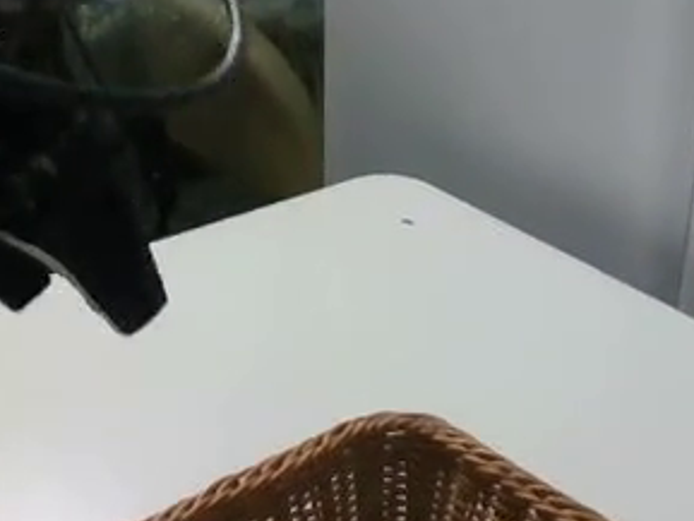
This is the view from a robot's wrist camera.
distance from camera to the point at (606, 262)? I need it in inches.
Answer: 42.9 in
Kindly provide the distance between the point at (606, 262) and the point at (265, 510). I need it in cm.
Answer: 49.0 cm
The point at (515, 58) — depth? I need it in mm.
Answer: 1109 mm
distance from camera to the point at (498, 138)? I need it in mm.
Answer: 1150 mm
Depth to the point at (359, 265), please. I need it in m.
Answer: 1.009 m
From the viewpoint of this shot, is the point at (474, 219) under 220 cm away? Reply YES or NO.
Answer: YES
